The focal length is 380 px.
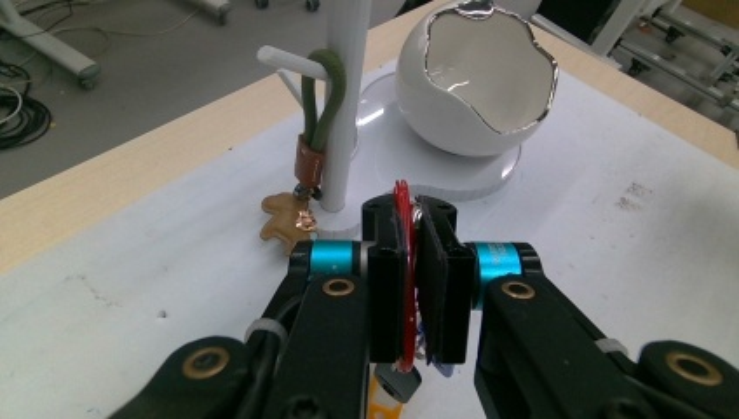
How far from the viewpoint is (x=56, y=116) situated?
1117 millimetres

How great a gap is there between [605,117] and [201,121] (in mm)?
448

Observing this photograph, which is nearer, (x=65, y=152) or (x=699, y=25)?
(x=65, y=152)

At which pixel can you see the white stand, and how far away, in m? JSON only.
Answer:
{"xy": [345, 105], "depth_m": 0.210}

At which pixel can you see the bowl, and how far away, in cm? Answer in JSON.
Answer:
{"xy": [474, 82], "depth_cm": 36.3}

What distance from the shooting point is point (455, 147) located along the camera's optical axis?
31.1 centimetres

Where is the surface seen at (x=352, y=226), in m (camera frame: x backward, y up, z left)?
(-0.287, -0.014, 0.011)

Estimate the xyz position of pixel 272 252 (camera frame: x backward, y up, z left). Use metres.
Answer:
(-0.278, -0.032, 0.070)

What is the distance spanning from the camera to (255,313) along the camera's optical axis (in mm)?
250

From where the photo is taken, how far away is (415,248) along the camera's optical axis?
3.85 inches

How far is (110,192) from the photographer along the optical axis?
0.31 metres

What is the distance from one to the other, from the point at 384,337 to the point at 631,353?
0.28 m

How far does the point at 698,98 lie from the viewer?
1.68 m

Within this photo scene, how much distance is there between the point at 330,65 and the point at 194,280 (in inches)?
6.80

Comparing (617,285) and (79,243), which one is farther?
(617,285)

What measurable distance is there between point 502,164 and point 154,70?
135.2 centimetres

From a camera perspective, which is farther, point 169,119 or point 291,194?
point 169,119

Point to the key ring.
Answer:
(408, 278)

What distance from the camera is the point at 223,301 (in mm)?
252

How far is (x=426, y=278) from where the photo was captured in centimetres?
9.0
